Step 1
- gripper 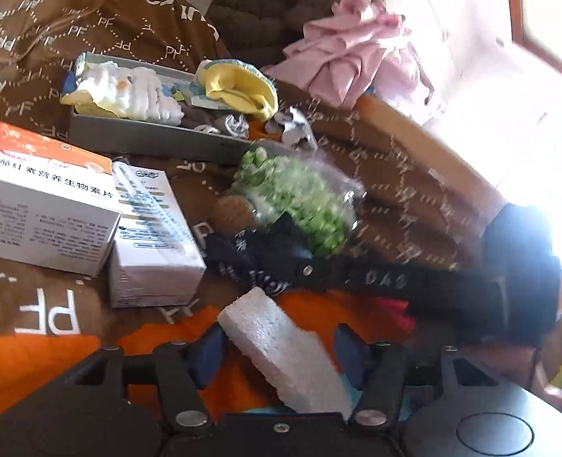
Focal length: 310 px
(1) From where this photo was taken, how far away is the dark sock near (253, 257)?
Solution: 20.8 cm.
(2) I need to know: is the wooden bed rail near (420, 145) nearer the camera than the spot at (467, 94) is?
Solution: Yes.
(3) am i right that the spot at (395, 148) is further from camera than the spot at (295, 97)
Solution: No.
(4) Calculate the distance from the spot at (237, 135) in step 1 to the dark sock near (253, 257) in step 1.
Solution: 17.5 cm.
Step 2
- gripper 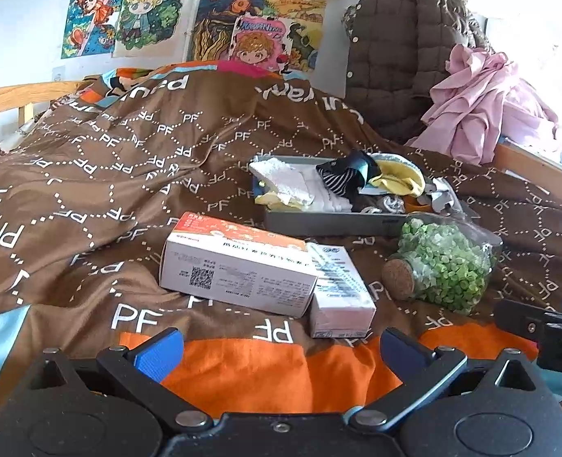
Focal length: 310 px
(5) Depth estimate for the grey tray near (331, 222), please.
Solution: 39.0 cm.
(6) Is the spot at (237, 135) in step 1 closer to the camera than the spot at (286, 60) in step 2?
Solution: Yes.
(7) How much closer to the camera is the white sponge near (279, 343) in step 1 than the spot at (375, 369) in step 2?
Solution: 7.5 cm.
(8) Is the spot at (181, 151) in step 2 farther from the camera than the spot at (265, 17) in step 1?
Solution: No.
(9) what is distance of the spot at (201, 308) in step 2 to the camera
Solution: 23.2 cm.
